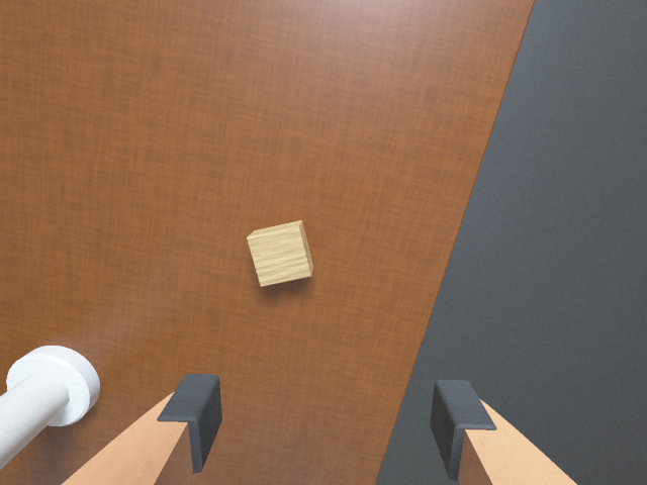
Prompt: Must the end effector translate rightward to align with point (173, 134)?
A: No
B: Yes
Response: A: No

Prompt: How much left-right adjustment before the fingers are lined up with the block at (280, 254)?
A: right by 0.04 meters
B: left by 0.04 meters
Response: B: left by 0.04 meters

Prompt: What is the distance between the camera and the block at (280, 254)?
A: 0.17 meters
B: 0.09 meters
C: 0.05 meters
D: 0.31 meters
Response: D: 0.31 meters

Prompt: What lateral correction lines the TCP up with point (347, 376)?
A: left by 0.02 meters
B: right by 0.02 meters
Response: B: right by 0.02 meters

